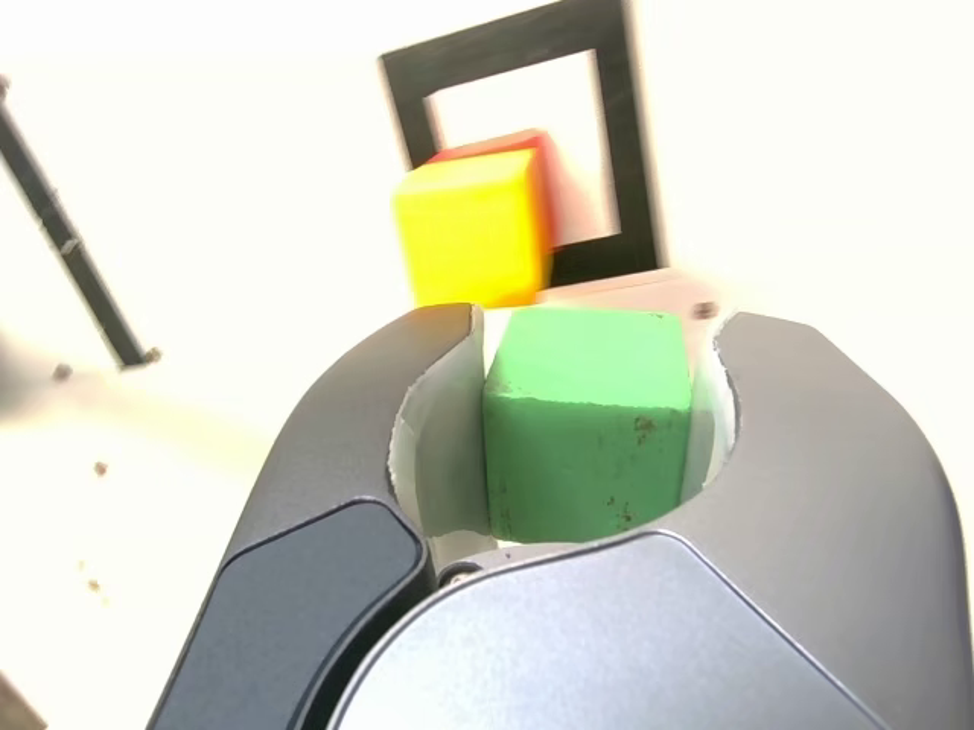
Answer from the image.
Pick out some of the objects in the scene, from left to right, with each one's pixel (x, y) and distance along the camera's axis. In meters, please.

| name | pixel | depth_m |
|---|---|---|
| black rod | [66, 241] | 0.290 |
| yellow cube | [474, 228] | 0.172 |
| red cube | [539, 140] | 0.225 |
| black square frame | [547, 32] | 0.217 |

